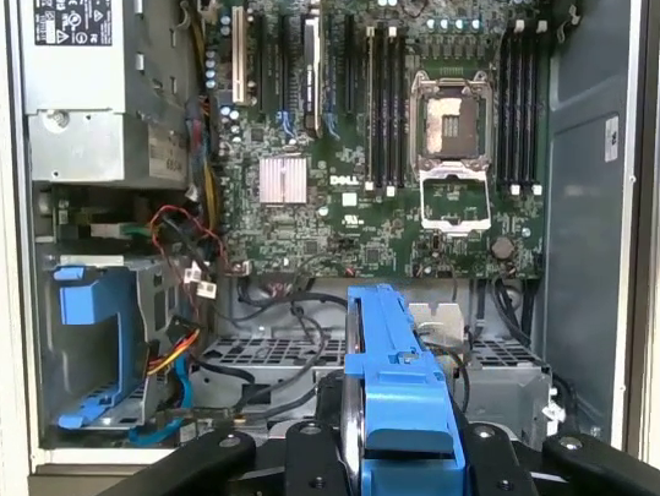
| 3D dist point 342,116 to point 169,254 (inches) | 7.9 |
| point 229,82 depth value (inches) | 18.1 |
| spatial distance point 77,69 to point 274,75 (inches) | 7.3 |
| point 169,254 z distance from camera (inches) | 15.9 |
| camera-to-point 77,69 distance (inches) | 12.5 |
